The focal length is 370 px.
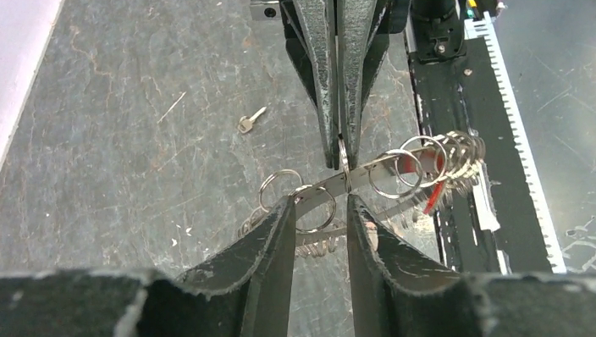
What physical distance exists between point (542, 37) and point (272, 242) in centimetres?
57.5

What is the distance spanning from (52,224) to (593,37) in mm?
841

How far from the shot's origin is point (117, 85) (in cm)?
67.5

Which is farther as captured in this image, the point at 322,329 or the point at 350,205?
the point at 322,329

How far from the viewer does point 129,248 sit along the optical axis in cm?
53.6

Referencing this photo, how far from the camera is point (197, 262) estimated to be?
501 mm

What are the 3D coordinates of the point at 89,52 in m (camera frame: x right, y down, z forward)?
(-0.405, -0.226, 0.732)

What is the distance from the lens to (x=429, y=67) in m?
0.524

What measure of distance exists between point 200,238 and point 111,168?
8.20 inches

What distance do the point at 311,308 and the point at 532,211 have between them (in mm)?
286

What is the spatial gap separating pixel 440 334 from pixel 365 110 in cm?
50.2

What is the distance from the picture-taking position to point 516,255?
0.398 meters

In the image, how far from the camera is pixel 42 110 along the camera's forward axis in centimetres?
69.8

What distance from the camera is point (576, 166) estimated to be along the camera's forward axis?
0.417 m

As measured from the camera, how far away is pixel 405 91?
52.0cm

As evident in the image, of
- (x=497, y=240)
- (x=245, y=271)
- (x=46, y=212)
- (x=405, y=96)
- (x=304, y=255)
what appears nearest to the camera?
(x=245, y=271)

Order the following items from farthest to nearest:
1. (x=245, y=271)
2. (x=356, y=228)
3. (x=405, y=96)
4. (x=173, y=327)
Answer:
(x=405, y=96), (x=356, y=228), (x=245, y=271), (x=173, y=327)

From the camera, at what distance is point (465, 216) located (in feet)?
1.418

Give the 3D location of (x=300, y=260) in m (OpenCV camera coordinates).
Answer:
(0.004, 0.116, 0.466)

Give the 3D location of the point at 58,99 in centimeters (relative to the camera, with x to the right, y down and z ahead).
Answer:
(-43.9, -12.8, 69.9)

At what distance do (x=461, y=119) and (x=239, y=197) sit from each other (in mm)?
325

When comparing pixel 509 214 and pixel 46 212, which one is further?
pixel 46 212

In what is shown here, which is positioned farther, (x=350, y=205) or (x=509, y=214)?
(x=509, y=214)
